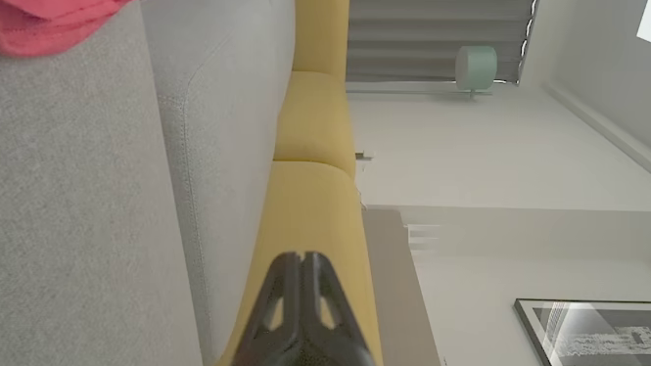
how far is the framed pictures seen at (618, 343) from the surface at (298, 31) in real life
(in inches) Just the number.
88.0
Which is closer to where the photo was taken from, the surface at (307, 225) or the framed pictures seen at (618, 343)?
surface at (307, 225)
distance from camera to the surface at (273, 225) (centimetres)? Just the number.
141.2
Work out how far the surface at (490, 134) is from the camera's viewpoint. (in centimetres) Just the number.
300.6
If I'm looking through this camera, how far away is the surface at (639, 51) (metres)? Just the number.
2.997
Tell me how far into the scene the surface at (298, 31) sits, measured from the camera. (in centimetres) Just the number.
288.0
